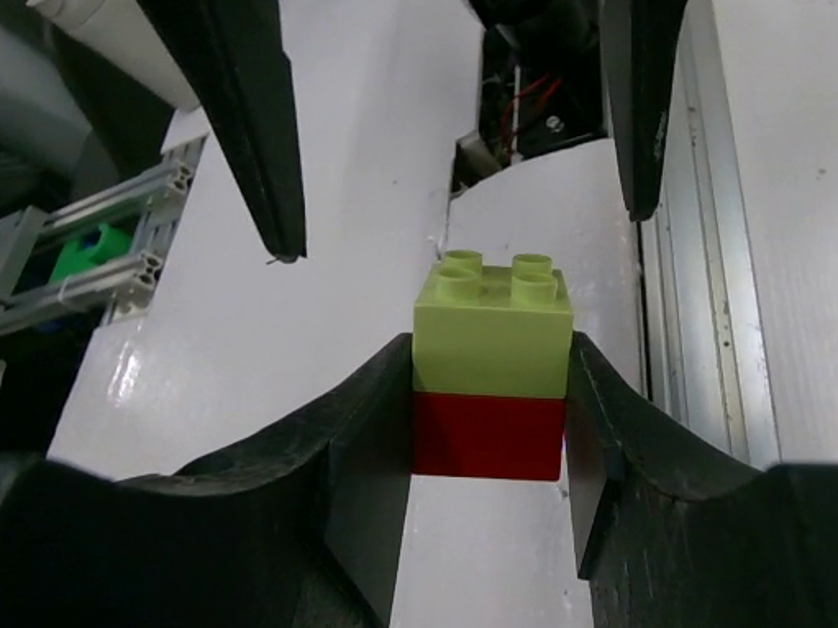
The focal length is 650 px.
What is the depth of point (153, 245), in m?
0.702
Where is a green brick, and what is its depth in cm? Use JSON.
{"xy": [492, 325], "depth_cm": 12.6}
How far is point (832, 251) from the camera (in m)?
0.345
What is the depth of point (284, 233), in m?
0.149
